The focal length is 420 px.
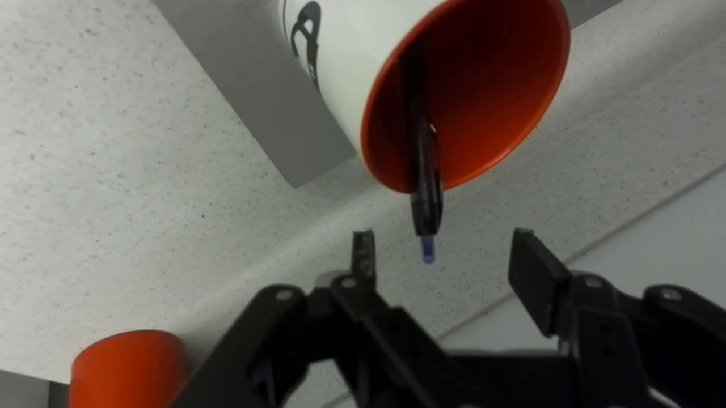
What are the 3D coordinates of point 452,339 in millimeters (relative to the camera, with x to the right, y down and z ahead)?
(69, 106, 330)

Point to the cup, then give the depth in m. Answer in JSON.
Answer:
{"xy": [346, 68], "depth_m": 0.136}

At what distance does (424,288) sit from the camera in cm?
35.5

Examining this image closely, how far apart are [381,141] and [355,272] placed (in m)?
0.054

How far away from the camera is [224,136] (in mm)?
249

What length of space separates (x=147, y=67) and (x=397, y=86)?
0.127 m

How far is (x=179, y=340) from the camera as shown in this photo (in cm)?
36.6

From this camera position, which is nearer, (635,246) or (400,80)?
(400,80)

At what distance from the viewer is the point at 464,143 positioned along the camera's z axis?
0.583 ft

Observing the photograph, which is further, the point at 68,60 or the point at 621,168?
the point at 621,168

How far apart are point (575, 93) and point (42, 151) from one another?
0.383 metres

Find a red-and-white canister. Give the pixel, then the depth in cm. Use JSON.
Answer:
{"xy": [124, 368], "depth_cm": 31.5}

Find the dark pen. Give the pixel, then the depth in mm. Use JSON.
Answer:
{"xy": [426, 175], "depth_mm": 159}

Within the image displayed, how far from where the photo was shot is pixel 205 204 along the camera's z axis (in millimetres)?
278

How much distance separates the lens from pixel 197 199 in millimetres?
272

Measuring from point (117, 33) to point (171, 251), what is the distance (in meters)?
0.153

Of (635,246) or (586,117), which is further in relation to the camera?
(586,117)

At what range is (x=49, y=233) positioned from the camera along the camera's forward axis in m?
0.246

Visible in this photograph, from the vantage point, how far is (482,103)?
6.92 inches

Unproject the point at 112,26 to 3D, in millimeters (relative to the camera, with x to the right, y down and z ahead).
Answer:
(-114, -81, 187)
